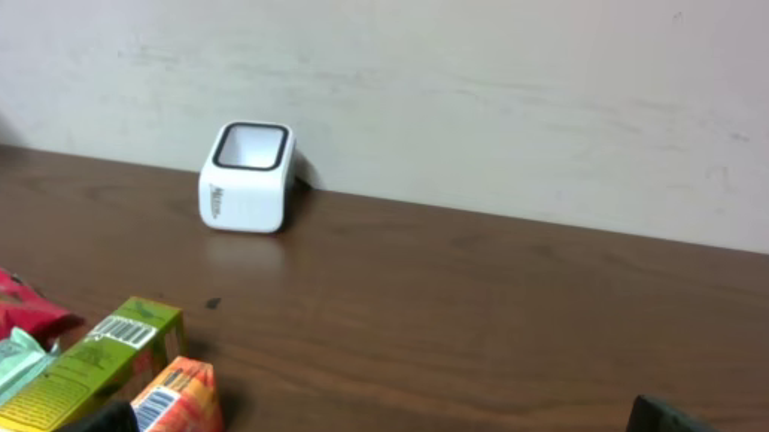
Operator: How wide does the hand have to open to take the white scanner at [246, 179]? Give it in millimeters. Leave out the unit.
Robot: 91
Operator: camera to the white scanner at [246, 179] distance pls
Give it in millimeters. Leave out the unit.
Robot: 485
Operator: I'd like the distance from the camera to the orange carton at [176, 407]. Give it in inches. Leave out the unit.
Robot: 9.4
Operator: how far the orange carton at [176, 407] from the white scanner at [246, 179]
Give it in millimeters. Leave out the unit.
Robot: 293
